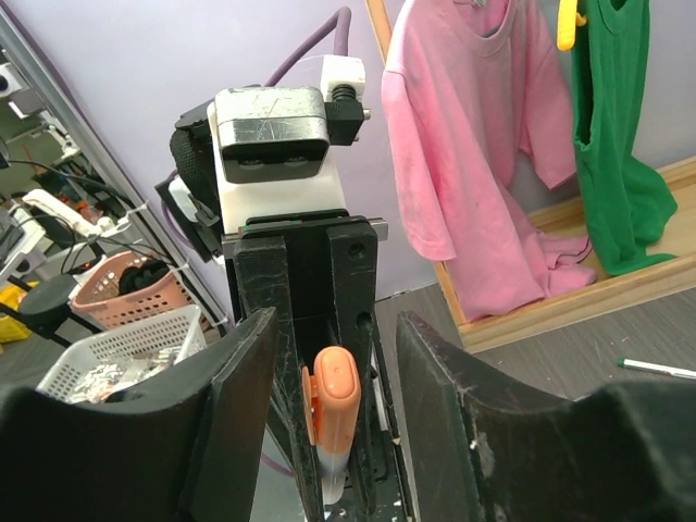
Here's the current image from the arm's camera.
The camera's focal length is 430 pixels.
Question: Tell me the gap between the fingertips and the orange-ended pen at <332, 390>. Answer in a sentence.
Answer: Distance from the claw tips to the orange-ended pen at <332, 390> is estimated at 2.6 centimeters.

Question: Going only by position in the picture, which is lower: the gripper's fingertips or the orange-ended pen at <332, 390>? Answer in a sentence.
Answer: The orange-ended pen at <332, 390> is lower in the picture.

